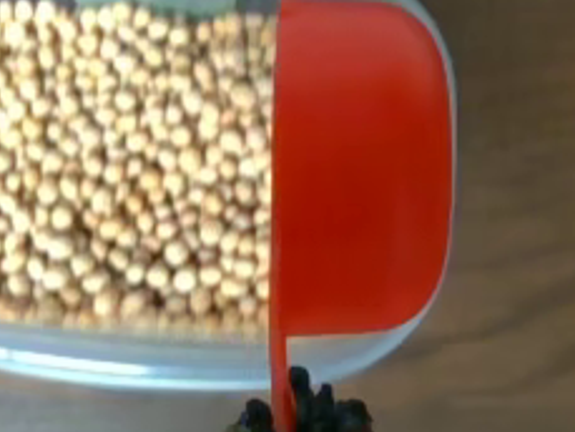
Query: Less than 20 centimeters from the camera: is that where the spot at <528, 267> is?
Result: Nope.
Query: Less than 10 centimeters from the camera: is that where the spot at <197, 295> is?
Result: Nope.
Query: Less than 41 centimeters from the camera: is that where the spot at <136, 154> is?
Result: Yep.
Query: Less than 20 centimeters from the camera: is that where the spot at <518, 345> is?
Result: Nope.
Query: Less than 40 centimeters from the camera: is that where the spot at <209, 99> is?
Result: Yep.
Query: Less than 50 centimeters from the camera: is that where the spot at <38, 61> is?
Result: Yep.
